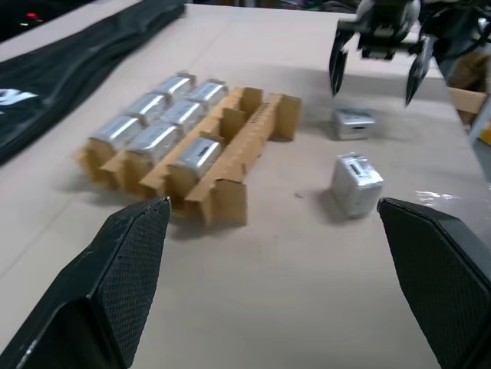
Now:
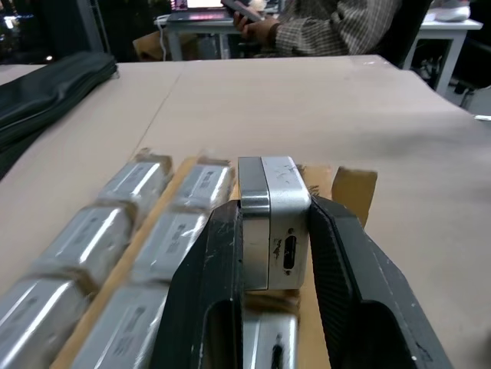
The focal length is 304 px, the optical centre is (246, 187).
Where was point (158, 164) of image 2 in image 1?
[187, 79]
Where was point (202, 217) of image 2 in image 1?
[197, 104]
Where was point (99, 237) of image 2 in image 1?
[150, 106]
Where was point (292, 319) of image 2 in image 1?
[215, 140]
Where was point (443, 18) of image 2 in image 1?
out of view
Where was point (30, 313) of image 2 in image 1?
[120, 126]
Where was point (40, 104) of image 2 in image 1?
[129, 34]
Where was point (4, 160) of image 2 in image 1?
[107, 68]
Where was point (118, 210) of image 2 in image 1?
[162, 96]
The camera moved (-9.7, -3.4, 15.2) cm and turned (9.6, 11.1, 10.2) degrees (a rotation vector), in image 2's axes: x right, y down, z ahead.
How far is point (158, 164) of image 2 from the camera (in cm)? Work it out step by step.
Match in image 1: (187, 79)
Lens distortion: small
With the camera's turn undone = (187, 79) rotated by (-9.6, -11.1, -10.2) degrees = (112, 146)
Parallax in x = 112 - 158 = -46 px
Pixels from centre = 112 - 246 = -134 px
Depth = (focal length × move right - pixels from centre × move ahead) / parallax = (304 × (-9.7) - (-134) × 15.2) / (-46) = (-2948.8 - (-2036.8)) / (-46) = -912 / (-46) = 19.8 cm
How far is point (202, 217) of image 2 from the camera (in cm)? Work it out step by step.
Match in image 1: (197, 104)
Lens distortion: small
With the camera's turn undone = (197, 104) rotated by (-9.6, -11.1, -10.2) degrees = (126, 169)
Parallax in x = 126 - 202 = -76 px
Pixels from centre = 126 - 246 = -120 px
Depth = (focal length × move right - pixels from centre × move ahead) / parallax = (304 × (-9.7) - (-120) × 15.2) / (-76) = (-2948.8 - (-1824)) / (-76) = -1124.8 / (-76) = 14.8 cm
